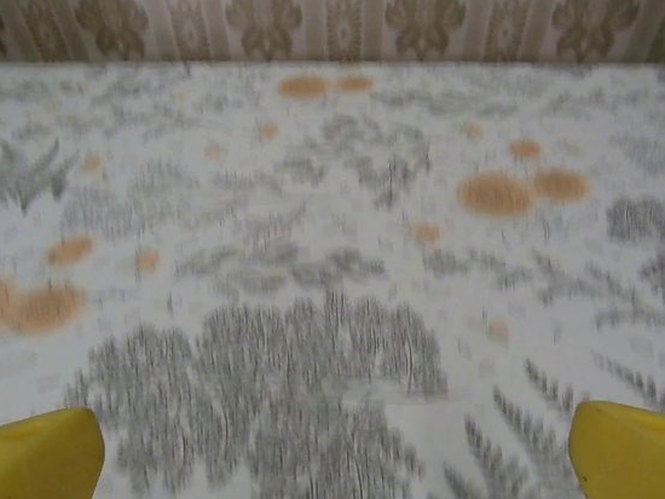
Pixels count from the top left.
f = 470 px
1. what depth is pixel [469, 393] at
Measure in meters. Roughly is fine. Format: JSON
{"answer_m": 0.19}
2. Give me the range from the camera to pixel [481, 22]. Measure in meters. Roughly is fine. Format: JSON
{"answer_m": 0.41}
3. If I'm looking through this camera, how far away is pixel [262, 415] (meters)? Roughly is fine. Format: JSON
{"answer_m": 0.18}
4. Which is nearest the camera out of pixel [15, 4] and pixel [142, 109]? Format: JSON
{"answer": "pixel [142, 109]"}
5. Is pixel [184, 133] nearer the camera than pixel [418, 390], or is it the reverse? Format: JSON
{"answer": "pixel [418, 390]"}
